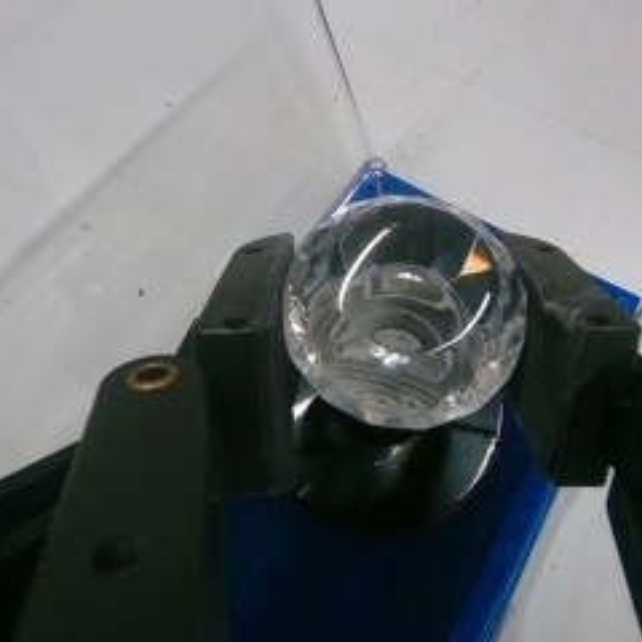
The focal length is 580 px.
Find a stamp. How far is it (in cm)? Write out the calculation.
Position in the image: (405, 311)
Edge pixels: (284, 312), (525, 312)
Size in the image = 525 - 284 = 241 px
True size ≈ 3.5 cm
Distance = focal length · true size / size in the image = 580 · 3.5 / 241 = 8.4 cm
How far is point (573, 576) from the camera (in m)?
0.136
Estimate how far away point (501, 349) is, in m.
0.084
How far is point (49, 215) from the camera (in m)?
0.174
